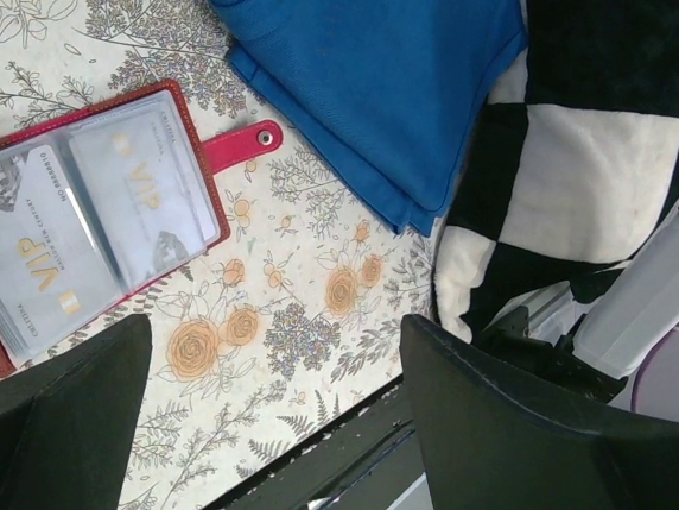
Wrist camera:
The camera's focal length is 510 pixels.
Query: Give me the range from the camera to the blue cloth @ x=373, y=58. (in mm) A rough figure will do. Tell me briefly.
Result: Around 381mm.
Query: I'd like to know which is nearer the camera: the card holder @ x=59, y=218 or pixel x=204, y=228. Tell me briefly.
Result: The card holder @ x=59, y=218, I think.
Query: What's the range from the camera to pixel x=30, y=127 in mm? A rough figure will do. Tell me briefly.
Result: That's 236mm.
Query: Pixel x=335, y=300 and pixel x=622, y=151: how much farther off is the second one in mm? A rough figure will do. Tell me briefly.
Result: It's 77mm farther away.
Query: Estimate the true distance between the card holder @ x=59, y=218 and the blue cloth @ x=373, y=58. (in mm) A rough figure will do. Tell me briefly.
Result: Looks like 250mm.
